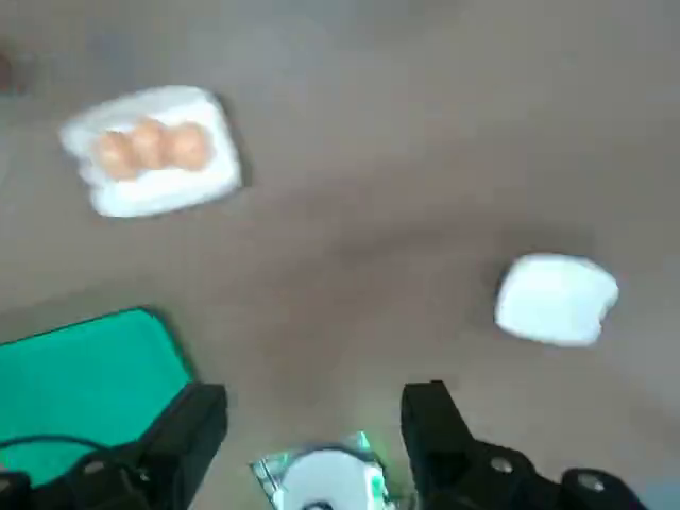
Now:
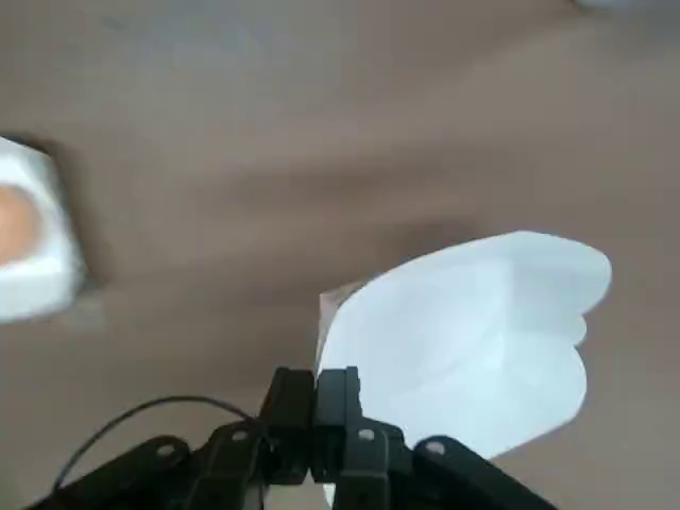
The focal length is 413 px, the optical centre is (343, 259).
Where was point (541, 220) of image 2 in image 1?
[530, 106]
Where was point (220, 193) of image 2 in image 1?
[318, 114]
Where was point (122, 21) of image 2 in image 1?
[256, 16]
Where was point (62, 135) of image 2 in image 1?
[225, 90]
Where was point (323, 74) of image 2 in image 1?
[374, 28]
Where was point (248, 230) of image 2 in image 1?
[337, 136]
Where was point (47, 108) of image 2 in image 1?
[216, 75]
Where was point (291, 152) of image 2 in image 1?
[359, 81]
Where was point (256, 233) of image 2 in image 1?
[342, 138]
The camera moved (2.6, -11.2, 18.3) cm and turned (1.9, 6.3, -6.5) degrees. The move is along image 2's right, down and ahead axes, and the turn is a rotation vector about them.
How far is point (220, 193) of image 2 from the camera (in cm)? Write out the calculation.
In image 1: (318, 114)
Lens distortion: small
With the camera's turn undone = (318, 114) rotated by (-1.9, -6.3, 6.5) degrees = (288, 123)
Shift in y = 123 − 193 = -70 px
Pixels from centre = 123 − 259 = -136 px
Depth = (focal length × move down − pixels from centre × move ahead) ÷ shift = (413 × (-11.2) − (-136) × 18.3) ÷ (-70) = (-4625.6 − (-2488.8)) ÷ (-70) = -2136.8 ÷ (-70) = 30.5 cm
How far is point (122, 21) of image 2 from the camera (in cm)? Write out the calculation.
In image 1: (256, 16)
Lens distortion: small
With the camera's turn undone = (256, 16) rotated by (-1.9, -6.3, 6.5) degrees = (237, 17)
Shift in x = 237 − 122 = 115 px
Pixels from centre = 237 − 343 = -106 px
Depth = (focal length × move right − pixels from centre × move ahead) ÷ shift = (413 × 2.6 − (-106) × 18.3) ÷ 115 = (1073.8 − (-1939.8)) ÷ 115 = 3013.6 ÷ 115 = 26.2 cm
